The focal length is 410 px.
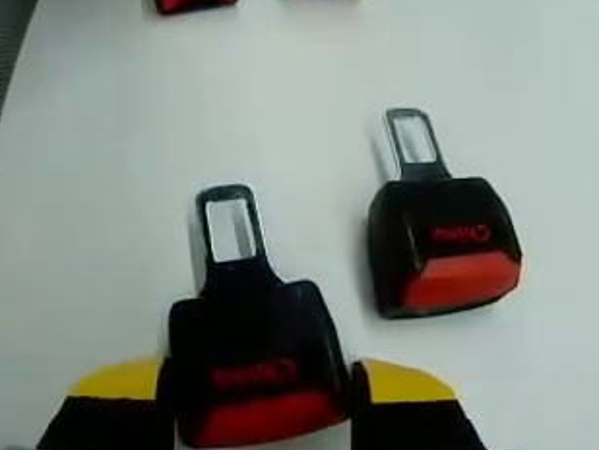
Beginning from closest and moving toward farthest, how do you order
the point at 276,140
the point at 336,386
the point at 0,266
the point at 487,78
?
the point at 336,386, the point at 0,266, the point at 276,140, the point at 487,78

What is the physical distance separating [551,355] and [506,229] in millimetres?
71

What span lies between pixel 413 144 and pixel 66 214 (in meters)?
0.159

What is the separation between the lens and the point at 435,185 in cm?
14.9

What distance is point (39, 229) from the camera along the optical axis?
154mm

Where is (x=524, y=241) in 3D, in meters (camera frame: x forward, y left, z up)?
(0.180, -0.111, -0.010)

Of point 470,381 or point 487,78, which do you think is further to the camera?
point 487,78

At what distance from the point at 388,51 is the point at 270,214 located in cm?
13.6

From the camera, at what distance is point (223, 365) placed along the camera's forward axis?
0.113 m

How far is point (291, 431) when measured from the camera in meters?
0.113

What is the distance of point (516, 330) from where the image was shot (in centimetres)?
15.9

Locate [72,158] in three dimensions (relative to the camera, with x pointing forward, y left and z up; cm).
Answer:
(17.2, 10.7, 3.1)

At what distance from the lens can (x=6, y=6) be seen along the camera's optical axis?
218 millimetres

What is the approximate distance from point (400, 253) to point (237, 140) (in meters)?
0.094

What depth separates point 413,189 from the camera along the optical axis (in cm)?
14.8

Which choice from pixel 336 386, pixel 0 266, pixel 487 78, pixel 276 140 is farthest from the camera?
pixel 487 78

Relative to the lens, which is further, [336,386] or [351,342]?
[351,342]

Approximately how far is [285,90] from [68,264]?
0.448 feet

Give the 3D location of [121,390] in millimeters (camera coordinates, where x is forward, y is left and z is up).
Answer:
(86, 41, -41)

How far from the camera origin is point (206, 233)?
15.3 cm

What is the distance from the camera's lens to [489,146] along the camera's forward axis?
20.5 cm

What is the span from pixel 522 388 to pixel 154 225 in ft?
0.563

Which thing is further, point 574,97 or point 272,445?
point 574,97
